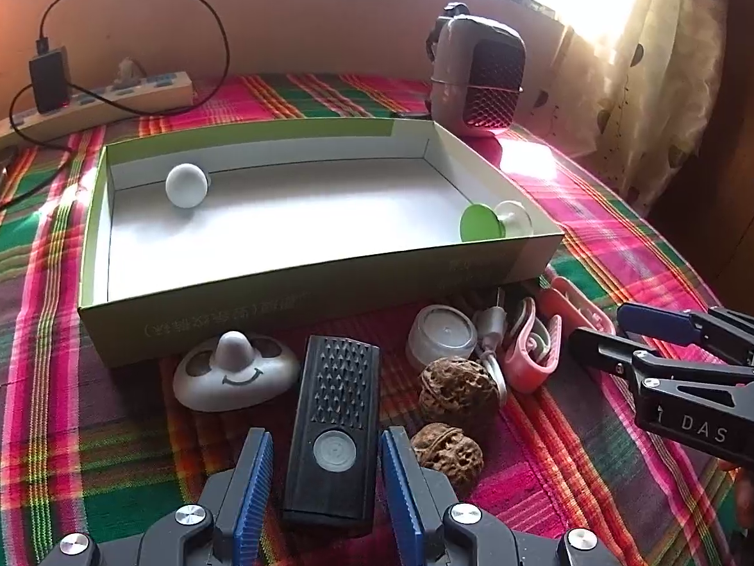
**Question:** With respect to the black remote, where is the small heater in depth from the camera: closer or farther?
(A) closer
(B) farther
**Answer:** B

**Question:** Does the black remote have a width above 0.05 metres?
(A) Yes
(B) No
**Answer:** B

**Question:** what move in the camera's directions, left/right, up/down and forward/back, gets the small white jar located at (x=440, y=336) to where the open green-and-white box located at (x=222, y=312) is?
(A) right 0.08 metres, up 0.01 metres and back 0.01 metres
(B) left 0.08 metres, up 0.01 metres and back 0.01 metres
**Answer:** B

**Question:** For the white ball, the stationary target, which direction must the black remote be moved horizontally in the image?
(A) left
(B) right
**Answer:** A

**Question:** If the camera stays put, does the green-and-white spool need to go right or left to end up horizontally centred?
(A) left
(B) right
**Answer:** A

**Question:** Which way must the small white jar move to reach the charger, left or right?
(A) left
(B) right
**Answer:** A

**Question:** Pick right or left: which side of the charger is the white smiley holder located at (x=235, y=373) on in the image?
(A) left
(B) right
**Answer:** B

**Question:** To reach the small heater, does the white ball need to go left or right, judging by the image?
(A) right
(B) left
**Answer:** A

